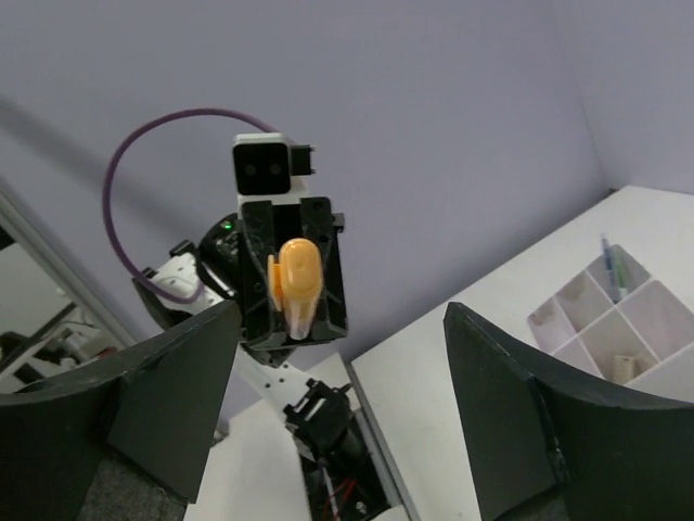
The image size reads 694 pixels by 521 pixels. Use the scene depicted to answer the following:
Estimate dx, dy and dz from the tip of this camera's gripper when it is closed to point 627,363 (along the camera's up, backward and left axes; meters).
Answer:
(-0.104, -0.343, -0.322)

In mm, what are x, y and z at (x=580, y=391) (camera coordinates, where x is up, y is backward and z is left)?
(-23, -72, -38)

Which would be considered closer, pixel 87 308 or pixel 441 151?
pixel 87 308

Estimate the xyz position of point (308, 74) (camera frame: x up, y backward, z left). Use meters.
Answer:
(0.319, -0.740, 0.084)

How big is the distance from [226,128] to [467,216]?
1.649ft

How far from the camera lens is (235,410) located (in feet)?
2.952

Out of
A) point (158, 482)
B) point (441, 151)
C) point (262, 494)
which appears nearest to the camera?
point (158, 482)

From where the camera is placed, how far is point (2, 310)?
136.4cm

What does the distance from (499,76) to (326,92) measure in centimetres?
34.4

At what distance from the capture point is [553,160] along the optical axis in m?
0.902

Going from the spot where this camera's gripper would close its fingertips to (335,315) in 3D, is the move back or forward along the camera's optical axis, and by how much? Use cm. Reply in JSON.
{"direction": "forward", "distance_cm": 13.2}

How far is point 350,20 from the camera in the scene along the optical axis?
0.731 m

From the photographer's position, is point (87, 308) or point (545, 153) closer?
point (87, 308)

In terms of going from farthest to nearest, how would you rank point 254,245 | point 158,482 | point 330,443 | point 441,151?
point 441,151 > point 330,443 > point 254,245 > point 158,482

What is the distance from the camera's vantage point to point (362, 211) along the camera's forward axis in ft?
2.737

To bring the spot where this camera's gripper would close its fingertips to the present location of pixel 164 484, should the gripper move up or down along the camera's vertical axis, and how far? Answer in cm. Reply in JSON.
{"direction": "down", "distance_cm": 3.1}

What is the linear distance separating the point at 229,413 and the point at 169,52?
69.5 centimetres

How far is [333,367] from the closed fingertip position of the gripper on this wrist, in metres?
0.750

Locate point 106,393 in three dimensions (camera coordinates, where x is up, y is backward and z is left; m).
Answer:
(-0.023, -0.073, 0.043)

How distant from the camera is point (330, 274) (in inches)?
11.73

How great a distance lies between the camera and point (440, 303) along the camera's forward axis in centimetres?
92.6

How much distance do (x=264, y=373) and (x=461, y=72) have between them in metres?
0.646

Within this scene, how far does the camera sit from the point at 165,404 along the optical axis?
93 mm

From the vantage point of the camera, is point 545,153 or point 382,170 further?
point 545,153

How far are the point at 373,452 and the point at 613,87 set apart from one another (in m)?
0.778

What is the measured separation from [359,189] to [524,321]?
1.248ft

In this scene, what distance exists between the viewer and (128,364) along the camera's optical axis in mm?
88
